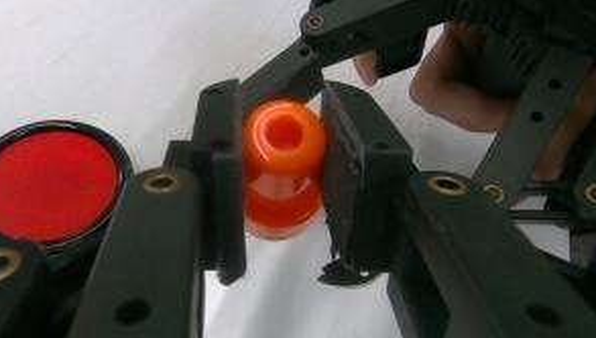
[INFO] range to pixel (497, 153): 12.0 cm
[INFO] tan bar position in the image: no tan bar in this image
